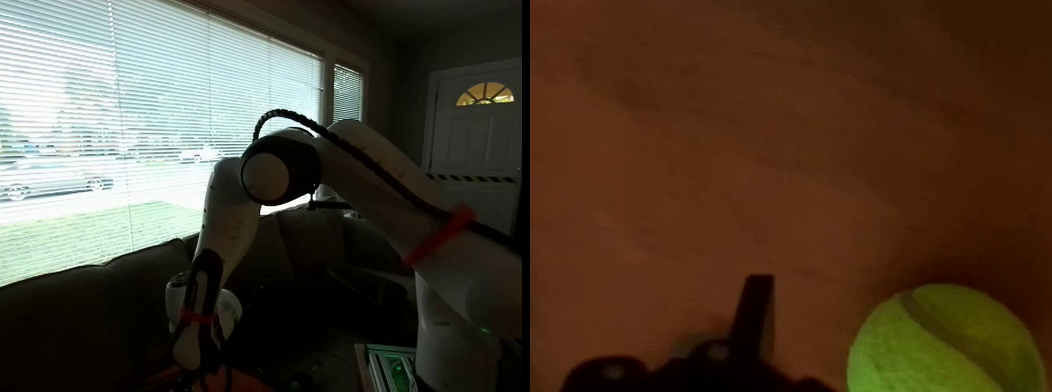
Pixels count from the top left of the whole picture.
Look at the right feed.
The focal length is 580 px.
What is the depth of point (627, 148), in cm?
20.6
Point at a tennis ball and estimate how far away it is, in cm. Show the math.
Position in the image: (940, 360)
Endpoints: (848, 360), (1038, 352)
Span in the image = √((1038 - 848)² + (360 - 352)²) = 190 px
Real span ≈ 5.9 cm
Distance from the camera = focal length · real span / span in the image = 580 · 5.9 / 190 = 18.0 cm
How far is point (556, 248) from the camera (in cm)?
23.5
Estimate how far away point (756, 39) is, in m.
0.189
